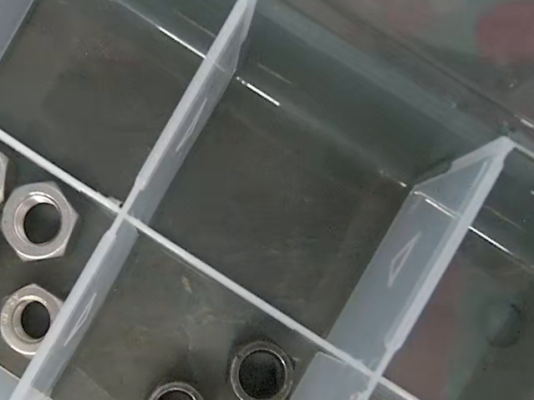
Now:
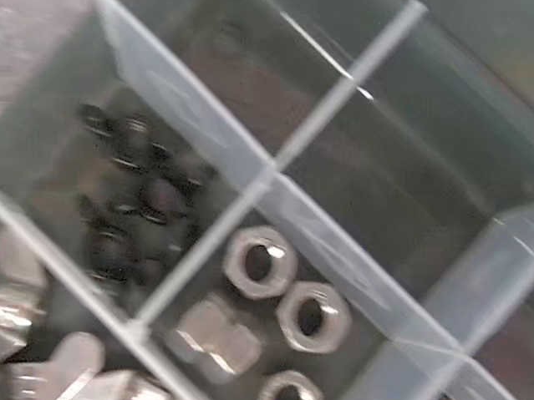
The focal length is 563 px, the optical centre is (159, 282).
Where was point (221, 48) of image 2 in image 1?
out of view
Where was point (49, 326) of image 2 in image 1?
out of view
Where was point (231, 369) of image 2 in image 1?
out of view
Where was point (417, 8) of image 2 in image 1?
out of view
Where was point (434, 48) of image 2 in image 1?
out of view
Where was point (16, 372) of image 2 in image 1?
out of view
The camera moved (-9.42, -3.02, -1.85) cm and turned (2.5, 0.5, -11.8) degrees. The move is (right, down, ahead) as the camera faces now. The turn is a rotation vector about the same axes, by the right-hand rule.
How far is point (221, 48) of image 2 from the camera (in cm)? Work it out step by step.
Same point in image 1: out of view, so can't triangulate
Depth: about 22.4 cm
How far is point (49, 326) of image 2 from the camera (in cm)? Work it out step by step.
Same point in image 1: out of view, so can't triangulate
Depth: about 21.6 cm
